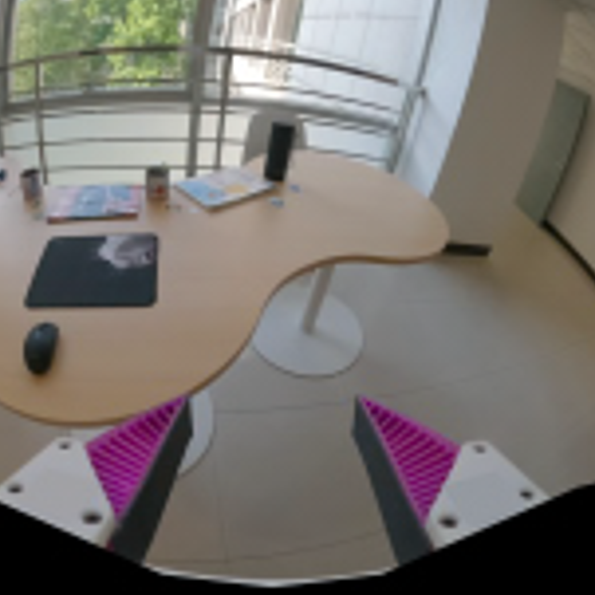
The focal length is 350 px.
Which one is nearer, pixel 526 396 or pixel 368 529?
pixel 368 529

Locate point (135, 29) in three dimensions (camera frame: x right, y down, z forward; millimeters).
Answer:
(-970, -1644, 1453)

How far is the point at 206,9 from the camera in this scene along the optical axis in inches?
58.24

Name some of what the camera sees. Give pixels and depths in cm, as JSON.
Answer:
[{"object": "dark mouse", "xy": [41, 348], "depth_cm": 45.8}, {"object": "wooden table", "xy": [246, 242], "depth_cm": 85.5}]

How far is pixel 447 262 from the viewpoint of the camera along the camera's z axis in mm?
2522

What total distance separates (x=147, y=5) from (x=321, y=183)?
5.482 ft

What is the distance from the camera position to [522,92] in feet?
5.626

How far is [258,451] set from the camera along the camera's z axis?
1197mm

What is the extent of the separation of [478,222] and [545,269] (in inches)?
50.43

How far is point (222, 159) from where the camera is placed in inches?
86.25

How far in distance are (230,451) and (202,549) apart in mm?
407

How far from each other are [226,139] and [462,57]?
1.726 metres

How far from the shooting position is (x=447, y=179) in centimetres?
214.8

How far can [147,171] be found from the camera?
87.8 centimetres

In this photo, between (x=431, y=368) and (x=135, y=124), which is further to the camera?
(x=135, y=124)

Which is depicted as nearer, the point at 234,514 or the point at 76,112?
the point at 234,514

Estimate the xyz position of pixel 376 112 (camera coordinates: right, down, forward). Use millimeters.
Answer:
(634, -1412, 2341)

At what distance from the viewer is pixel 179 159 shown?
7.075ft
